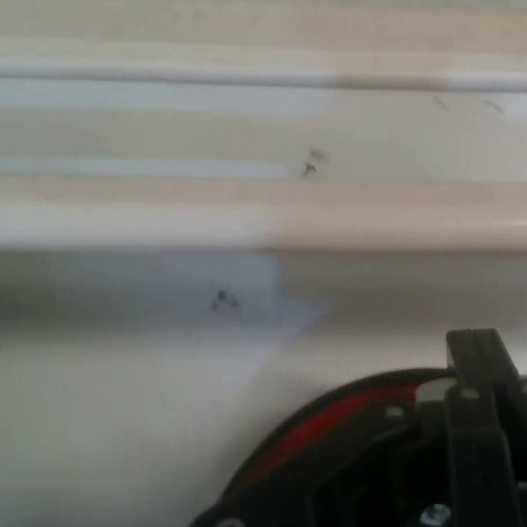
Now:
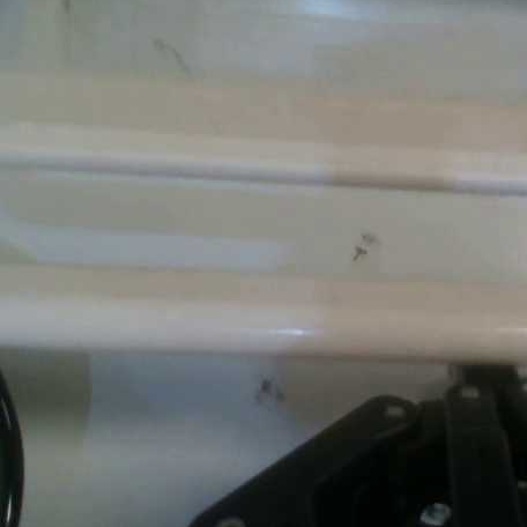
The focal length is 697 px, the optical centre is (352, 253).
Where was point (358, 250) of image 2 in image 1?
[308, 166]
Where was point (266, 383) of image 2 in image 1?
[222, 292]
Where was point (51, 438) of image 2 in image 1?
[22, 348]
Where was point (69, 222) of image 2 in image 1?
[30, 147]
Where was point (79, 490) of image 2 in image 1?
[50, 393]
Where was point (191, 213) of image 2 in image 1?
[146, 135]
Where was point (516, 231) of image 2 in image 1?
[461, 145]
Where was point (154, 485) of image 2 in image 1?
[120, 388]
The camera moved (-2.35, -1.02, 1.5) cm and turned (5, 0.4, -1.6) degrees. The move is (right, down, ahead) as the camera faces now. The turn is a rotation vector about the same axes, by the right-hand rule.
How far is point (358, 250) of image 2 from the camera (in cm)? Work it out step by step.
In image 1: (308, 166)
Lens distortion: small
With the camera's turn undone = (308, 166) rotated by (-5, -0.4, 1.6) degrees = (305, 226)
Disparity in x = 305 - 358 = -53 px
Pixels from centre = 305 - 352 = -47 px
Depth = (focal length · move right - pixels from centre · move ahead) / disparity = (697 · (-2.35) - (-47) · 1.5) / (-53) = (-1637.95 - (-70.5)) / (-53) = -1567.45 / (-53) = 29.6 cm
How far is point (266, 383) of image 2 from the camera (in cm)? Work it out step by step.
In image 1: (222, 292)
Lens distortion: small
With the camera's turn undone = (222, 292) rotated by (-5, -0.4, 1.6) degrees = (214, 350)
Disparity in x = 214 - 266 = -52 px
Pixels from centre = 214 - 352 = -138 px
Depth = (focal length · move right - pixels from centre · move ahead) / disparity = (697 · (-2.35) - (-138) · 1.5) / (-52) = (-1637.95 - (-207)) / (-52) = -1430.95 / (-52) = 27.5 cm
